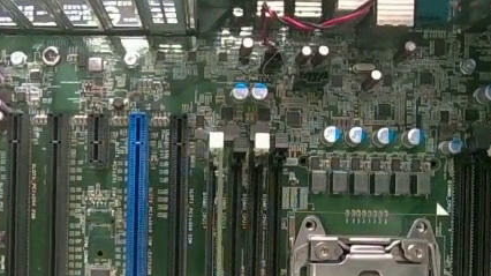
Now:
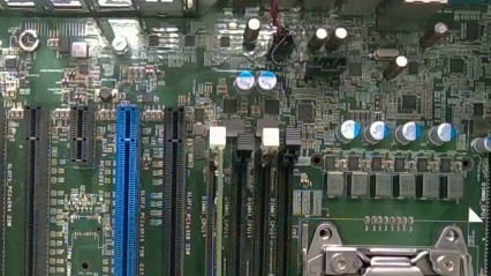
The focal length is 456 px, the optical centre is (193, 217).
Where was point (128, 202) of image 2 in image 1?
[138, 198]
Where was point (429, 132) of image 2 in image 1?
[401, 136]
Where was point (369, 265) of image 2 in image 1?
[348, 252]
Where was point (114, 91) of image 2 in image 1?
[126, 100]
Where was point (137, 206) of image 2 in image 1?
[146, 201]
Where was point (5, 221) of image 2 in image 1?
[29, 214]
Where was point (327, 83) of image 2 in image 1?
[313, 93]
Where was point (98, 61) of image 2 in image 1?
[111, 74]
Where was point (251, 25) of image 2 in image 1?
[246, 44]
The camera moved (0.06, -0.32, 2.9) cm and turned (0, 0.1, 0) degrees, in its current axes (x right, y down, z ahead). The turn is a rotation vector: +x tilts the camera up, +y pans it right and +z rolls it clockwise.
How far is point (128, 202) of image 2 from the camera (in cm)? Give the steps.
Same point in image 1: (138, 198)
Lens distortion: small
Without the rotation = (138, 198) rotated by (0, -0.1, 0) degrees = (137, 198)
Shift in x = 137 - 128 = 9 px, too small to triangulate
Estimated depth ≈ 19.9 cm
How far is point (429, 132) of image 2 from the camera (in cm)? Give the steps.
Same point in image 1: (401, 136)
Lens distortion: small
Without the rotation = (401, 136) rotated by (0, -0.1, 0) degrees = (400, 136)
Shift in x = 400 - 429 = -29 px
Pixels from centre = 400 - 193 = 207 px
Depth = (focal length * move right - pixels from centre * move ahead) / shift = (456 * 0.06 - 207 * 2.9) / (-29) = (27.36 - 600.3) / (-29) = -572.94 / (-29) = 19.8 cm
